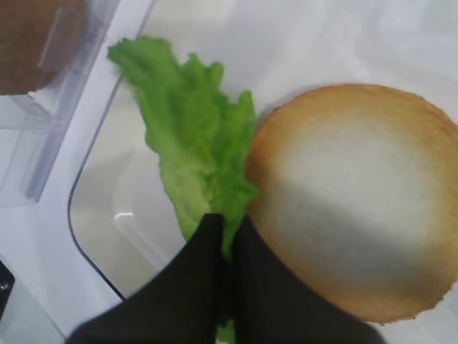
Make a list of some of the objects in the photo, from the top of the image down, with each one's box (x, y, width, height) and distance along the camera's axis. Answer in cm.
round bread bun: [0, 0, 85, 95], 19.9 cm
clear plastic container: [0, 0, 119, 206], 23.5 cm
white tray: [72, 0, 386, 344], 22.2 cm
round bread bun: [247, 85, 211, 238], 13.6 cm
black plastic part: [0, 262, 15, 57], 32.6 cm
clear plastic container: [0, 272, 65, 72], 33.0 cm

